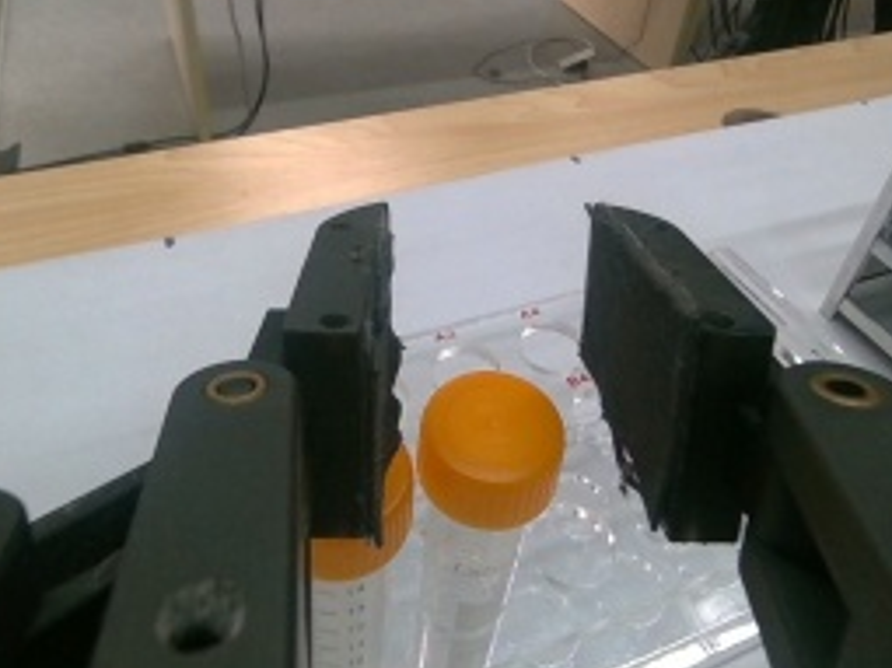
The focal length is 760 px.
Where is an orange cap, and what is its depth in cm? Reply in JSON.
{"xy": [491, 438], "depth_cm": 10.6}
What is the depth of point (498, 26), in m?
2.116
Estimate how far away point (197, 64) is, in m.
1.549
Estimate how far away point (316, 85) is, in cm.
182.1
